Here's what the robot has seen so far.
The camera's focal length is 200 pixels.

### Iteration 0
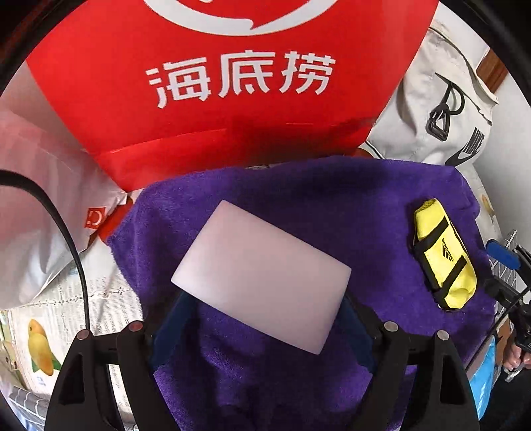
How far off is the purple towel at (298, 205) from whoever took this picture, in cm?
14.1

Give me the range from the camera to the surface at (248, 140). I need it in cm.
12.6


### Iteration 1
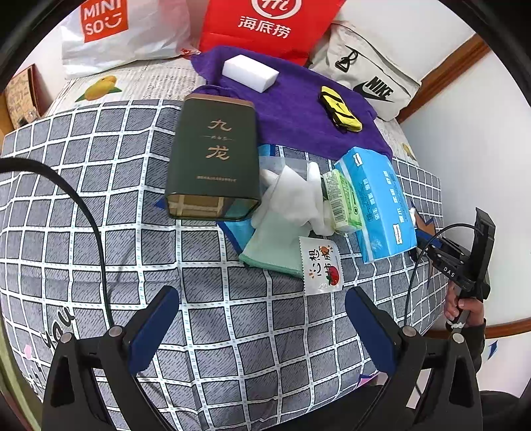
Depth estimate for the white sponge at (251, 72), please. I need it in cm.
24.8


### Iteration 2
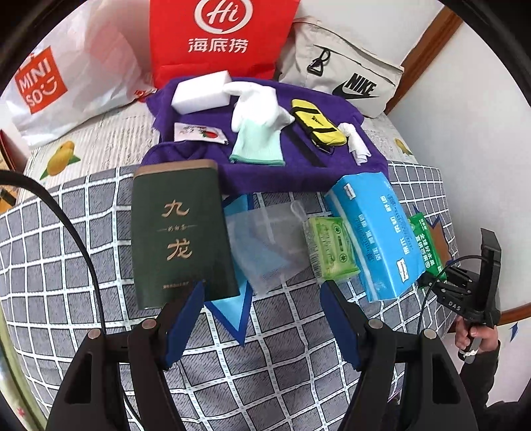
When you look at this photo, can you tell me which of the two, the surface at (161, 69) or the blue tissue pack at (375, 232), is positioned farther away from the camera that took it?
surface at (161, 69)

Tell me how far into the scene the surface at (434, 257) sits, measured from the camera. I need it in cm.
25.0

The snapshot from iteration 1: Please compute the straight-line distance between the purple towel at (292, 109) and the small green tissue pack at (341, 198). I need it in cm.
18.0


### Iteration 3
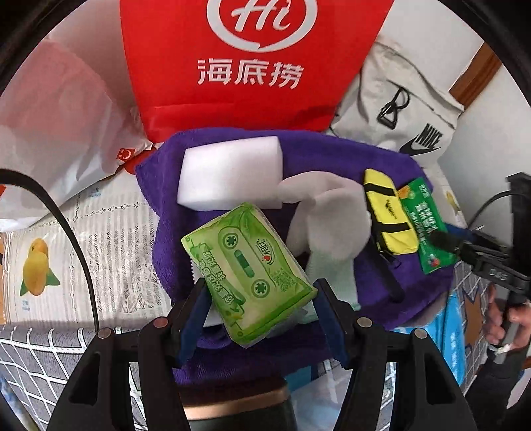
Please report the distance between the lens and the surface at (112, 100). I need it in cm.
13.2

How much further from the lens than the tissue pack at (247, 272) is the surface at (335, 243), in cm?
3.8


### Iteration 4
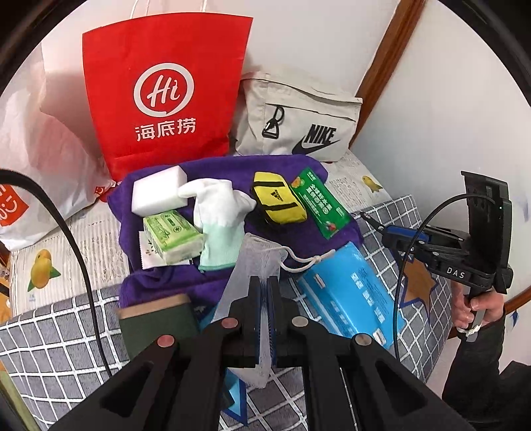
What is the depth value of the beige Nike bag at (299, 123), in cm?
34.6

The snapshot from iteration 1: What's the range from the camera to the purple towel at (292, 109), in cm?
29.0

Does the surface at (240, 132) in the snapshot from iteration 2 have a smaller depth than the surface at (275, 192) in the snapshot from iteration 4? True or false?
True.


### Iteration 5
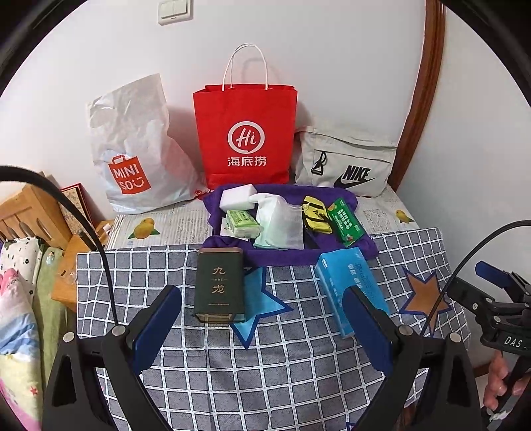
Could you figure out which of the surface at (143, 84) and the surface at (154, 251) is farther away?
surface at (154, 251)

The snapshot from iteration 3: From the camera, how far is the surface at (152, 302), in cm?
14.5

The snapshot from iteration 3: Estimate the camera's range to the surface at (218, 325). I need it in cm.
12.0

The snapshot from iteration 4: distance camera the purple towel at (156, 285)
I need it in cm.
20.4

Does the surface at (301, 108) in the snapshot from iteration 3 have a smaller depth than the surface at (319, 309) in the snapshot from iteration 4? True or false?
True.

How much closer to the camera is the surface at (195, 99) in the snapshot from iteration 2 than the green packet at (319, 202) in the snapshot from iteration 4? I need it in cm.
10.7

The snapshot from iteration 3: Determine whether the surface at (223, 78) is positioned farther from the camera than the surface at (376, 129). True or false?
False.

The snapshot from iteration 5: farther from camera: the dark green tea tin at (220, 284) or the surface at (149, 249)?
surface at (149, 249)

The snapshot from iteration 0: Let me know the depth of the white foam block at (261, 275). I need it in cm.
9.4

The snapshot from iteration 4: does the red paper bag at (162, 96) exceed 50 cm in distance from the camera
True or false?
False.

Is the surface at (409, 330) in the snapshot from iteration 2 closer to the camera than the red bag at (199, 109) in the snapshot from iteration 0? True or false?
False.

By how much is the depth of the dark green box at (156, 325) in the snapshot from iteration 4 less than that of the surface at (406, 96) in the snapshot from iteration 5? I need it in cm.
32.2

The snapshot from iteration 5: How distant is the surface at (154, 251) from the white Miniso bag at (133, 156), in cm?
20.4

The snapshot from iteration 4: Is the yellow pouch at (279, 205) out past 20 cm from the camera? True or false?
True.

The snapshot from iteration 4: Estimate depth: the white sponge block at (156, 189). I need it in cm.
24.1

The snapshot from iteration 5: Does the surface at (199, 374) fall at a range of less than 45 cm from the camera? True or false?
True.

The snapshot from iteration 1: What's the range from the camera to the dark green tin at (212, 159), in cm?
15.4

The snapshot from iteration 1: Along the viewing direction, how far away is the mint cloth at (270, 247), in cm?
20.1

